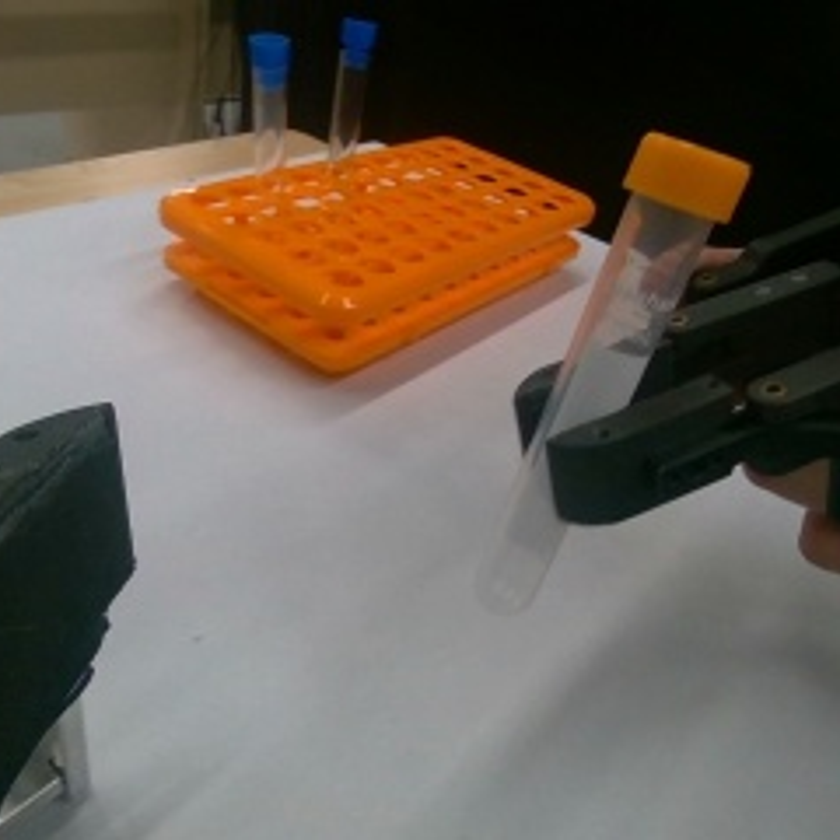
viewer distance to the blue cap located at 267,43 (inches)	12.6
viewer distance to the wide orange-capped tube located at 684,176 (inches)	5.2
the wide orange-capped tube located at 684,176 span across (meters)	0.011
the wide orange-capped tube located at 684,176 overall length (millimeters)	19
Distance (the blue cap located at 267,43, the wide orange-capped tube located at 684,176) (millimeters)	246
